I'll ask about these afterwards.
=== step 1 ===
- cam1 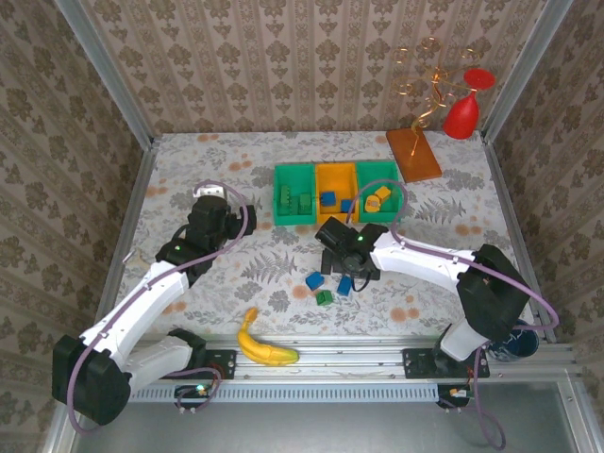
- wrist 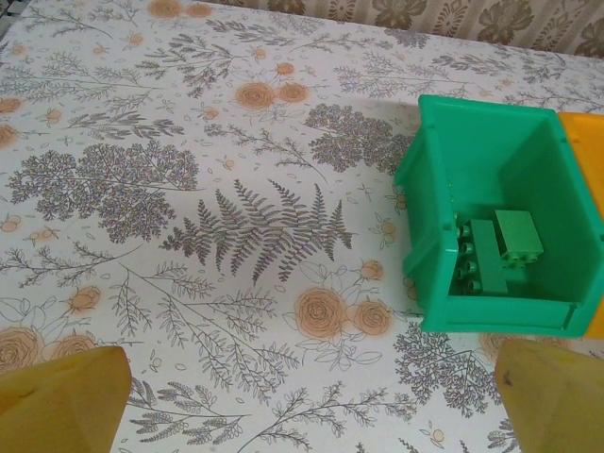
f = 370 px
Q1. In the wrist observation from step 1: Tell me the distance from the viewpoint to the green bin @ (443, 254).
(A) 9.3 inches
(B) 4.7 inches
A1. (A)

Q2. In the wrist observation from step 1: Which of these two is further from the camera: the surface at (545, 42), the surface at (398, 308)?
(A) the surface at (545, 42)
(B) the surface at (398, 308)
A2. (A)

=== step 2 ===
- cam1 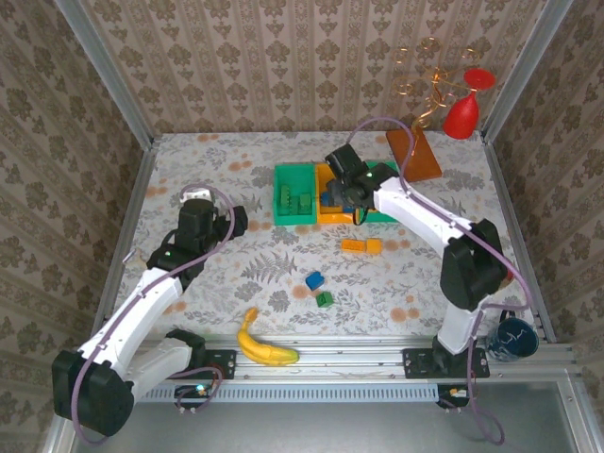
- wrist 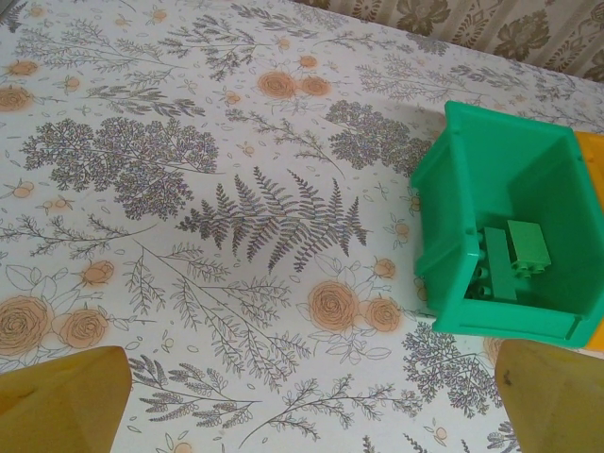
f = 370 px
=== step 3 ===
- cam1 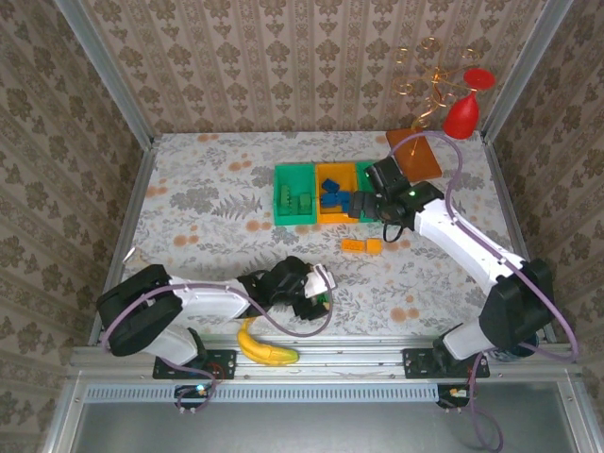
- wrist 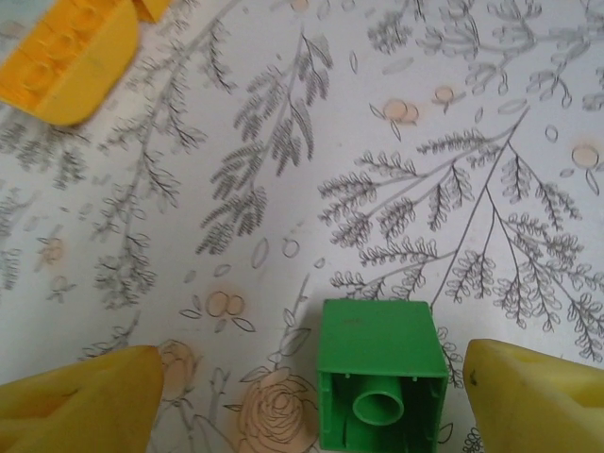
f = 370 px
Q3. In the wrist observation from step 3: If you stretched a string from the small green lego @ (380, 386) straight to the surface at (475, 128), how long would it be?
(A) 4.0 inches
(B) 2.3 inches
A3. (A)

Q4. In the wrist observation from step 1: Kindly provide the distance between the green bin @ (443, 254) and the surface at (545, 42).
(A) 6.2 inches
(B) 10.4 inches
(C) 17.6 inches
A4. (C)

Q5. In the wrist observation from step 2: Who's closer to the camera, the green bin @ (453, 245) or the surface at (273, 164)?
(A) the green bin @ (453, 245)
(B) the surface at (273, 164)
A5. (A)

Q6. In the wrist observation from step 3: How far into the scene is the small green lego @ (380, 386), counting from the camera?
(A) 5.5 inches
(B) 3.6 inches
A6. (B)

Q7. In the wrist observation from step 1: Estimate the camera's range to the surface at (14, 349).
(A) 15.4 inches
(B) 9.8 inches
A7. (B)

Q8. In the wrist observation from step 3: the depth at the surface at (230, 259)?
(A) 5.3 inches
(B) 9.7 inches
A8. (A)

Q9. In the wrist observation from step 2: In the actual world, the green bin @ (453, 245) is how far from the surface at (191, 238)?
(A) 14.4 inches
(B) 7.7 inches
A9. (B)

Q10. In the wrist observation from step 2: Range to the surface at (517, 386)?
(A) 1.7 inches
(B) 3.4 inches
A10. (B)

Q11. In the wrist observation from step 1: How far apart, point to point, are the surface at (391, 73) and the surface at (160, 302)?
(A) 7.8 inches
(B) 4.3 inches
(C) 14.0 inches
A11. (C)

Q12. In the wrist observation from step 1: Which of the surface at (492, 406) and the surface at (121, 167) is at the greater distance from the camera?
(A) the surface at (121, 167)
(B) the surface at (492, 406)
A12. (A)

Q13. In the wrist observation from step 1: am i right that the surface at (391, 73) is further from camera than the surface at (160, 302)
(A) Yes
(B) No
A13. (A)

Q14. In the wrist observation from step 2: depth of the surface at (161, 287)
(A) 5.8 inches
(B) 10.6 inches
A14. (B)

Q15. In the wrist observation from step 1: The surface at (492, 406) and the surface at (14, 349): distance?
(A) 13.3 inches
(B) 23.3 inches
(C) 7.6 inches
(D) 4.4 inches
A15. (A)

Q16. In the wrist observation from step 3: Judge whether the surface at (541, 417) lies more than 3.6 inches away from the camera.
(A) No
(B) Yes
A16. (A)

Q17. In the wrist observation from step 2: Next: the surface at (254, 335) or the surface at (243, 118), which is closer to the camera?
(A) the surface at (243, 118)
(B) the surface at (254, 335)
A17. (B)

